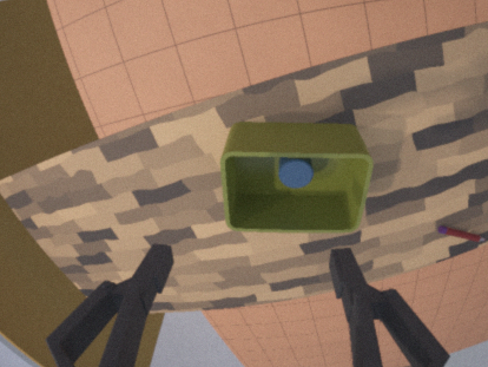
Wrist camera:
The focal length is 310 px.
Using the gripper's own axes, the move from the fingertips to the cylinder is one inch to the right, zero inches up and four inches forward.
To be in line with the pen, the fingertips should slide ten inches to the right.
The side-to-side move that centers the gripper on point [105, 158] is six inches to the left.
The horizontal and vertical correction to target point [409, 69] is five inches to the right and four inches up.
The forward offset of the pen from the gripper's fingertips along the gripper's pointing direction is five inches.
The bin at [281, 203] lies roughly five inches from the fingertips.
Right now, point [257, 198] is five inches from the gripper tips.
